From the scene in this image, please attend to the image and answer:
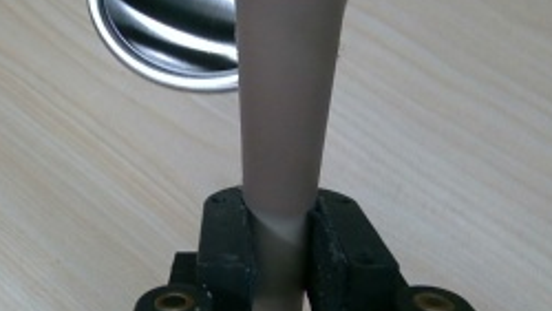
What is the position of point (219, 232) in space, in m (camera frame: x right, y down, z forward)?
(-0.010, 0.014, 0.084)

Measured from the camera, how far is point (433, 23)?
0.891ft

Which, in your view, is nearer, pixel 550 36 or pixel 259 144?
pixel 259 144

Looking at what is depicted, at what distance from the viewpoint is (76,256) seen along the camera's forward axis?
0.219 metres

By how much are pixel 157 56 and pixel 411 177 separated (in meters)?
0.146

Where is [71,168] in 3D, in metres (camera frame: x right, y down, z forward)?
(-0.104, 0.007, 0.236)

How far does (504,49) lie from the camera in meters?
0.267

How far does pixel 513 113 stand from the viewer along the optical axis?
254mm

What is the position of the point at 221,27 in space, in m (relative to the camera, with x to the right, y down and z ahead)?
(-0.030, -0.069, 0.264)

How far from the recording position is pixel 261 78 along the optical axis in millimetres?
72

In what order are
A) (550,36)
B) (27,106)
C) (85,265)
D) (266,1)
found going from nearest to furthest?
(266,1)
(85,265)
(27,106)
(550,36)

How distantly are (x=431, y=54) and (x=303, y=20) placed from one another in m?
0.216

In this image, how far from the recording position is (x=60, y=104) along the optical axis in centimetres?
24.9

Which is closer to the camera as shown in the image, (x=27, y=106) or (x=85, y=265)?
(x=85, y=265)

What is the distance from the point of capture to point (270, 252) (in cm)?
9.5

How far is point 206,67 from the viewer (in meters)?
0.256

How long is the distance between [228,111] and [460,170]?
0.389 feet

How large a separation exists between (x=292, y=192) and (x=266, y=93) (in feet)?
0.068

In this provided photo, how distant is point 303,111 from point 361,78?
0.191 meters

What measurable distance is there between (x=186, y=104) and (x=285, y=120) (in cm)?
18.3

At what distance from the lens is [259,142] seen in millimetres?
80

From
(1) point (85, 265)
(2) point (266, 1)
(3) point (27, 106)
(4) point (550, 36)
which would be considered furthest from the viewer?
(4) point (550, 36)

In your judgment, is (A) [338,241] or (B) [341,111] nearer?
(A) [338,241]
